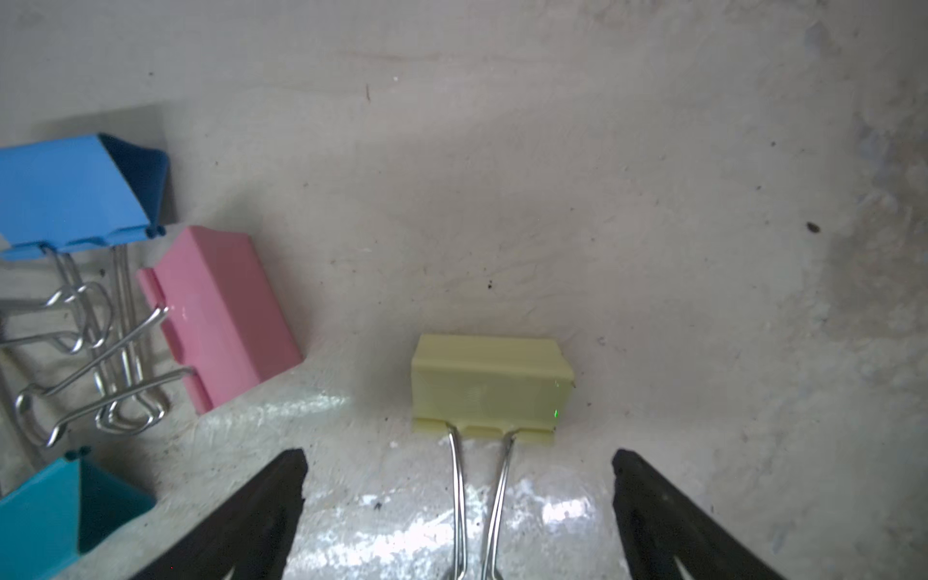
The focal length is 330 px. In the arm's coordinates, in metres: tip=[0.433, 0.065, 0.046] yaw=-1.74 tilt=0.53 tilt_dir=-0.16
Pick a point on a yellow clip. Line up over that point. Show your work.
Yellow clip: at (489, 383)
Going straight down, the gripper lands at: (460, 436)
Gap right in the image ≈ 0.008 m
Gap up in the image ≈ 0.023 m
Image right, in the arm's axes = (cos(yaw), sin(yaw)) = (cos(-1.74), sin(-1.74)) = (-0.168, -0.986)
Image up, in the arm's axes = (-sin(yaw), cos(yaw)) = (0.986, -0.168)
Move = gap right * image right + gap up * image up = 0.008 * (-0.168, -0.986) + 0.023 * (0.986, -0.168) = (0.021, -0.012) m
New position = tip + move = (0.433, 0.065) + (0.021, -0.012) = (0.454, 0.053) m
Length of the move = sqrt(0.021^2 + (-0.012)^2) = 0.024 m
Lined up already (within 0.02 m)? 0.024 >= 0.02, so no
